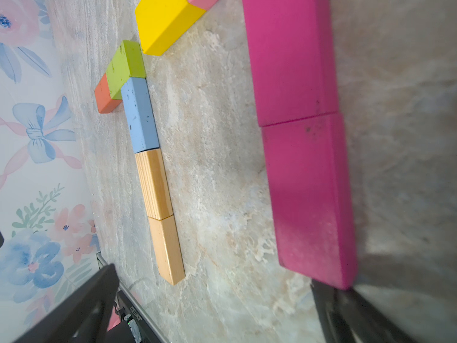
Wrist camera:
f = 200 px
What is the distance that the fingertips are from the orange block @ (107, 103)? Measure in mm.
227 mm.
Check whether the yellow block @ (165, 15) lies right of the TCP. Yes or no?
No.
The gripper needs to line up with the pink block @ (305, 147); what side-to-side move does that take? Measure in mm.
Right by 31 mm.
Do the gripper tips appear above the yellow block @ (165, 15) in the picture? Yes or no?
No.
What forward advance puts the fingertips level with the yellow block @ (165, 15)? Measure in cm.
8.8 cm.
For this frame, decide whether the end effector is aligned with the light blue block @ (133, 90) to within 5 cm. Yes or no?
No.
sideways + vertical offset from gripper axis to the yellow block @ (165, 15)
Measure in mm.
Left by 34 mm and up by 107 mm.
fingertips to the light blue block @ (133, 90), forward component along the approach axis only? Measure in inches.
4.9 in.
